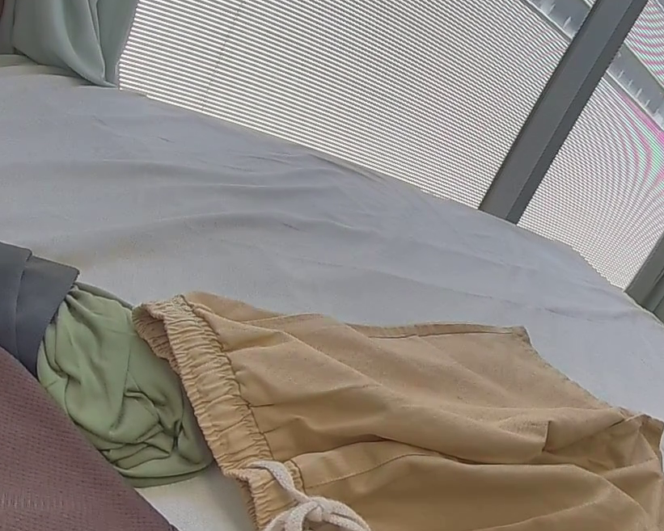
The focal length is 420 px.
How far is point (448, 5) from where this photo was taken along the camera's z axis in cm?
115.0

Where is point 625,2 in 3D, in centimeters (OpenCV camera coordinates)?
(89.6, -97.2, 108.7)

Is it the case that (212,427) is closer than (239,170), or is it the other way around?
(212,427)

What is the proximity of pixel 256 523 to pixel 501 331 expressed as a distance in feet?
1.376

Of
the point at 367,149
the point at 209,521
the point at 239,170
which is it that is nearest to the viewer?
the point at 209,521

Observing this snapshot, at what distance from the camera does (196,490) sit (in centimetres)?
22.7

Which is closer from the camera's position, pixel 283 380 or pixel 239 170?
pixel 283 380

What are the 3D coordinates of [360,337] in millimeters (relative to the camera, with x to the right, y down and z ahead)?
(22, 59, 351)

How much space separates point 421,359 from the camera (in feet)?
1.209

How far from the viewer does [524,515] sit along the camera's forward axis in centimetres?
22.6

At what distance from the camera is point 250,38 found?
3.596 ft

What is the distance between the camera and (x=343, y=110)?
125.7 cm

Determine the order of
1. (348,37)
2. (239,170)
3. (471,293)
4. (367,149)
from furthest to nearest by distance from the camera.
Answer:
(367,149) > (348,37) > (239,170) > (471,293)

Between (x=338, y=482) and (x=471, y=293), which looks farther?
(x=471, y=293)

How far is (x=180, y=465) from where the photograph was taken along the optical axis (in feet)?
0.751

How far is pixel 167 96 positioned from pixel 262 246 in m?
0.812

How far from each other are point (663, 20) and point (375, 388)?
180.8 cm

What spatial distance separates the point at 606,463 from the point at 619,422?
0.058 meters

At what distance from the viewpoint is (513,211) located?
1429 mm

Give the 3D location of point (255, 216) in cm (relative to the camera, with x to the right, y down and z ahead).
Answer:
(-10.1, -6.5, 58.5)

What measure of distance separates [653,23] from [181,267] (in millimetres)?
1741

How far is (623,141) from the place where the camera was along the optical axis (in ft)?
4.530

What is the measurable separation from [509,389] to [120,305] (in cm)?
36.0
